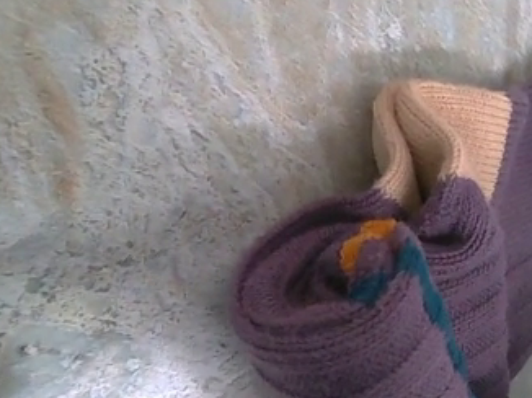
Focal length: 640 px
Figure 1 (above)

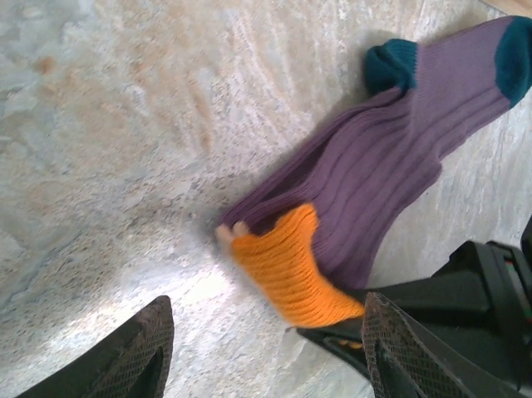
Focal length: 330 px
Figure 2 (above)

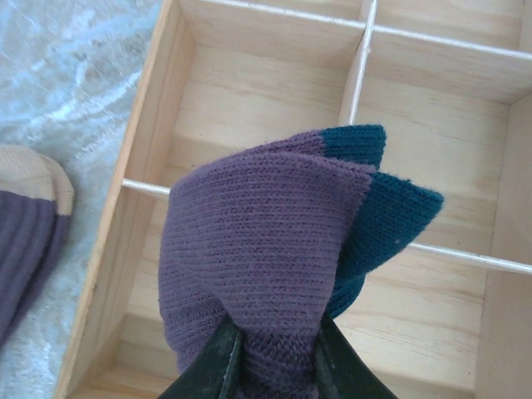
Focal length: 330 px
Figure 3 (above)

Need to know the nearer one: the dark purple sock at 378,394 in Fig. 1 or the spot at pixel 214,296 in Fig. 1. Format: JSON {"answer": "dark purple sock at 378,394 in Fig. 1"}
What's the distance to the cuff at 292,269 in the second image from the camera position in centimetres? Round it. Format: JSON {"answer_cm": 12}
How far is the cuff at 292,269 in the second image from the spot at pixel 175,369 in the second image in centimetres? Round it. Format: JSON {"answer_cm": 6}
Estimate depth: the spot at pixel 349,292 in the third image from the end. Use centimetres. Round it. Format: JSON {"answer_cm": 11}
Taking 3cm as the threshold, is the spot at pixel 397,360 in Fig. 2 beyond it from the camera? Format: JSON {"answer": true}
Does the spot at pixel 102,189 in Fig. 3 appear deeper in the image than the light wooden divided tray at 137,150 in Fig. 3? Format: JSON {"answer": true}
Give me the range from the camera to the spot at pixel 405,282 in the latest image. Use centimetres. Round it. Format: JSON {"answer_cm": 20}
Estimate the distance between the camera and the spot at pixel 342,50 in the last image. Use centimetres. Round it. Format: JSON {"answer_cm": 19}
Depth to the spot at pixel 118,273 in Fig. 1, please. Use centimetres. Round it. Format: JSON {"answer_cm": 12}
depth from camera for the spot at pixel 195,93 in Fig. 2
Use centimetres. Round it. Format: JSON {"answer_cm": 12}
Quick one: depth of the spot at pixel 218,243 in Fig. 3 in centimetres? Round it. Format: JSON {"answer_cm": 8}
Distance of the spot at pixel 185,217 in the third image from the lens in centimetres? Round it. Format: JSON {"answer_cm": 9}
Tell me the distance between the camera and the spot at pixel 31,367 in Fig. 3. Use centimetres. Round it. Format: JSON {"answer_cm": 20}
